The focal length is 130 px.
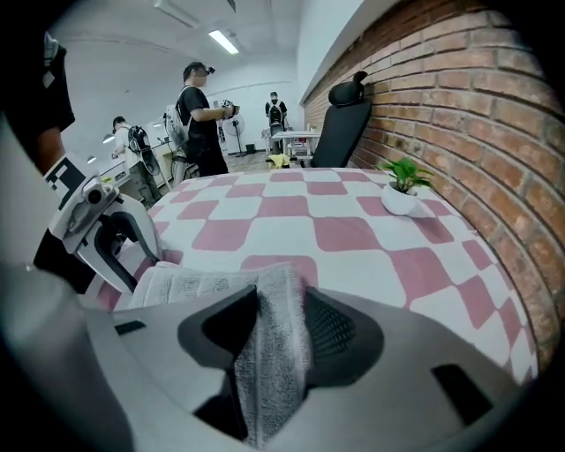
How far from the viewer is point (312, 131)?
1.483 meters

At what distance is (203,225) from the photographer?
0.206 metres

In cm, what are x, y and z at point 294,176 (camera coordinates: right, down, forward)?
(2.6, -12.2, 33.4)

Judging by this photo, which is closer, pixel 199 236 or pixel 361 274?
pixel 361 274

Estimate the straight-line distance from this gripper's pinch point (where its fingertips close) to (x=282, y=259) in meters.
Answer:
0.045

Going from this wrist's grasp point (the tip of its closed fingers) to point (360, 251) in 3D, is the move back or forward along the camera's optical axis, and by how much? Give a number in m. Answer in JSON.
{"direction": "forward", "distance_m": 0.041}

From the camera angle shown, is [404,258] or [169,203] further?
[169,203]

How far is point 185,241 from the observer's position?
0.180 metres

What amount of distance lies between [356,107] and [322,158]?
1.162ft

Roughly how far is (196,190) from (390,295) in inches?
17.59

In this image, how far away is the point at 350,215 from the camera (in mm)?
199

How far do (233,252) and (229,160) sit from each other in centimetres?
453.5

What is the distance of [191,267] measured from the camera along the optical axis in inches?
5.65

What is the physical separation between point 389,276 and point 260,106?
470.3 cm

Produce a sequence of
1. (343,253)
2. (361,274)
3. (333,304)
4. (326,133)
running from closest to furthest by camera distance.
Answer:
(333,304) → (361,274) → (343,253) → (326,133)

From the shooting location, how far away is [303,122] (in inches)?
129.76

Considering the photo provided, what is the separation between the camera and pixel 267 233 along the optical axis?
18.3 cm

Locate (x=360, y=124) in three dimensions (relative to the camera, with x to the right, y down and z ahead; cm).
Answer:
(31.9, -41.5, 43.8)

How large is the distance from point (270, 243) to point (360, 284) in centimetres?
11.4

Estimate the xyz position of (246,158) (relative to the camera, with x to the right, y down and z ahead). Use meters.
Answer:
(-1.134, -1.953, 3.726)

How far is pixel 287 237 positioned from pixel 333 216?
0.266ft

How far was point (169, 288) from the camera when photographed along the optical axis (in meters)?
0.103

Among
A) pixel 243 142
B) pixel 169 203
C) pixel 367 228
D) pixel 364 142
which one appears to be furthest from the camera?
pixel 243 142

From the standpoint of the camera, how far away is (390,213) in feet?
0.645

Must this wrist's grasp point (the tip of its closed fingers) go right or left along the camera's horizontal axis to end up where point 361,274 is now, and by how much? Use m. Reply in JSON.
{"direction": "right", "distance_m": 0.089}

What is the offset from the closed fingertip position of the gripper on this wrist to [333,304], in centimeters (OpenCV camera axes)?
(3.4, -0.8, -4.1)

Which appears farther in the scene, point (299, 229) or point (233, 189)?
point (233, 189)
